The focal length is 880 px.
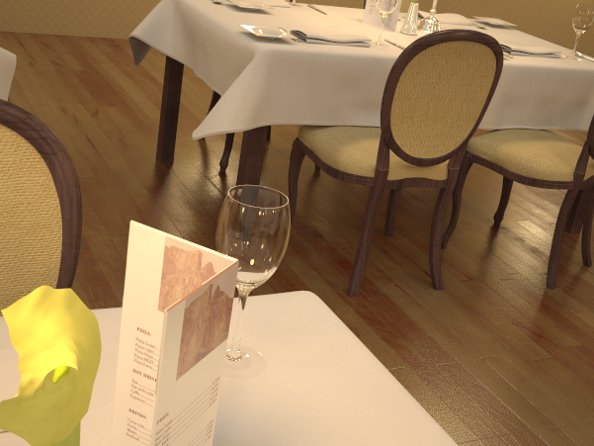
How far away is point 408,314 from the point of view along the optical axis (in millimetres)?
2986

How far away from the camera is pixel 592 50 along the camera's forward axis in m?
8.15

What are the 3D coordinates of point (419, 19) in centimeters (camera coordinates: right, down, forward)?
(58, -96, 414)

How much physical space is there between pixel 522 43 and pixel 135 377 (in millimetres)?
3482

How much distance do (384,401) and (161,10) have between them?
2.88 meters

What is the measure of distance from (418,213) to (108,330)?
9.49 ft

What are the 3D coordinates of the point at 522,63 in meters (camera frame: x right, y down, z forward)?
(0.89, -0.63, 3.48)

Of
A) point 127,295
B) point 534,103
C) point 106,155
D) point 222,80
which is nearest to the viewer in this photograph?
point 127,295

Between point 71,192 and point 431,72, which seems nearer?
point 71,192

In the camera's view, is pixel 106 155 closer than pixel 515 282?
No

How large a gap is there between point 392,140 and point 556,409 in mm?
978

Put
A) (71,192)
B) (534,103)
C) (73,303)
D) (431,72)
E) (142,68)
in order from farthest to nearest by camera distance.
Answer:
(142,68) → (534,103) → (431,72) → (71,192) → (73,303)

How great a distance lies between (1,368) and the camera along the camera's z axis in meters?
0.99

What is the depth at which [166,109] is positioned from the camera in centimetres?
389

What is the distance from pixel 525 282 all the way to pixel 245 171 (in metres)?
1.18

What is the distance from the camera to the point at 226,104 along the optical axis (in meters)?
2.89

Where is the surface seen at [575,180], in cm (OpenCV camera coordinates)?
(104, -16, 327)

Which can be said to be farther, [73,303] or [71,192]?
[71,192]

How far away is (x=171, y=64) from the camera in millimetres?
3813

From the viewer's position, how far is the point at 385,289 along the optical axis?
314 centimetres

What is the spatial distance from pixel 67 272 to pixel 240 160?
1756mm

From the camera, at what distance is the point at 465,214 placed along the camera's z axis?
4.00m

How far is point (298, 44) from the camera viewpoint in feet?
10.2
